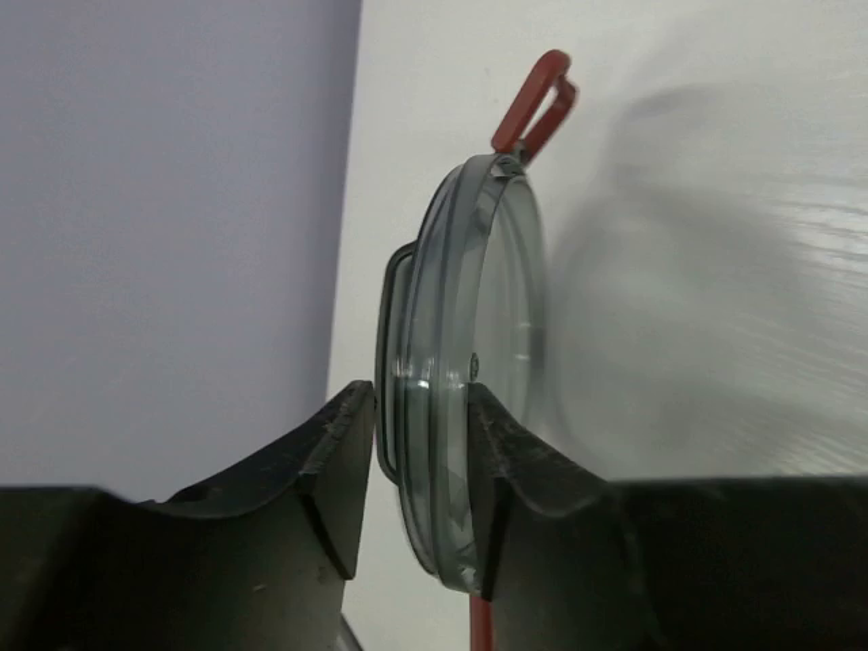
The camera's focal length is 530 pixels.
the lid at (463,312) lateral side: right
